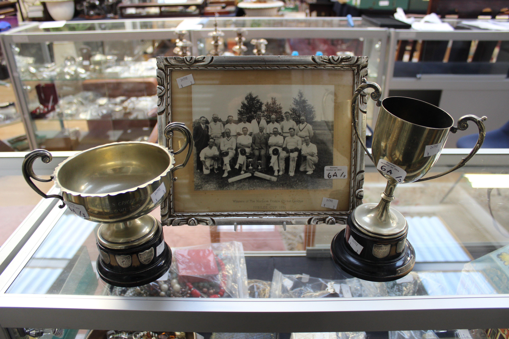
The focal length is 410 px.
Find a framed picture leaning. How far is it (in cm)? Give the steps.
Pixel: (264, 138)
Edges: (159, 132), (360, 146)
Size in pixels = sqrt((360 - 159)**2 + (146 - 132)**2) = 201 px
Real size ~ 36.9 cm
Depth = focal length * real size / size in pixels = 410 * 36.9 / 201 = 75.3 cm
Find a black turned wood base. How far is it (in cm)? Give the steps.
Pixel: (367, 256)
Edges: (330, 245), (413, 265)
Size in pixels = sqrt((413 - 330)**2 + (265 - 245)**2) = 85 px
Real size ~ 14.7 cm
Depth = focal length * real size / size in pixels = 410 * 14.7 / 85 = 70.9 cm
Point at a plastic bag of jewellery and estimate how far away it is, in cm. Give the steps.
Pixel: (323, 286)
Edges: (271, 284), (386, 289)
Size in pixels = sqrt((386 - 271)**2 + (289 - 284)**2) = 115 px
Real size ~ 20.5 cm
Depth = focal length * real size / size in pixels = 410 * 20.5 / 115 = 73.1 cm
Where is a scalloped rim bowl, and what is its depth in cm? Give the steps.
Pixel: (116, 180)
Edges: (60, 189), (170, 172)
Size in pixels = sqrt((170 - 60)**2 + (189 - 172)**2) = 111 px
Real size ~ 18.8 cm
Depth = focal length * real size / size in pixels = 410 * 18.8 / 111 = 69.4 cm
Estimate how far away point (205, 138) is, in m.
0.74
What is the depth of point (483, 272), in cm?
74.3
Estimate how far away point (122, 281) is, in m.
0.68
